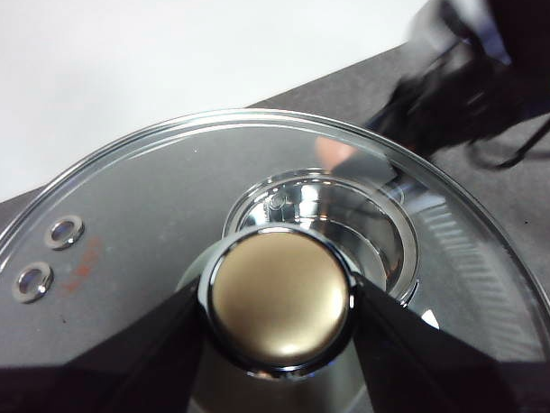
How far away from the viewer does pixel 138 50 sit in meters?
0.702

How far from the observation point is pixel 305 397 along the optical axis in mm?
124

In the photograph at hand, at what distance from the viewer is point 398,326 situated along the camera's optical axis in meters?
0.093

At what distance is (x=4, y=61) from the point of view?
23.57 inches

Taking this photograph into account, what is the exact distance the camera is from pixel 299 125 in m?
0.225

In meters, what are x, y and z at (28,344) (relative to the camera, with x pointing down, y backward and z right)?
(0.058, -0.173, -0.103)

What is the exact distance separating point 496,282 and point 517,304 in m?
0.012

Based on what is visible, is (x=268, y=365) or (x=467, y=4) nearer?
(x=268, y=365)

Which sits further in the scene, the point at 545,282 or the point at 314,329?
the point at 545,282

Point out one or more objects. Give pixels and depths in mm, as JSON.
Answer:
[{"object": "lid", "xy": [145, 223], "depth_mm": 204}]

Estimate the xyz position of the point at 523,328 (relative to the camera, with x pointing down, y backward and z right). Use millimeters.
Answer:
(51, -173, 104)

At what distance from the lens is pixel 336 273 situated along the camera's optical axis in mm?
109

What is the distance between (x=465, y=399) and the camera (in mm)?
65

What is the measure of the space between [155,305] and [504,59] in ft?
1.021

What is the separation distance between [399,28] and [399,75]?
156mm

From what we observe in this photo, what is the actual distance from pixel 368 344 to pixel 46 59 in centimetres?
69.2

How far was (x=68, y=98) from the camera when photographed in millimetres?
684

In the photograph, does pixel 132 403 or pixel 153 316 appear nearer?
pixel 132 403
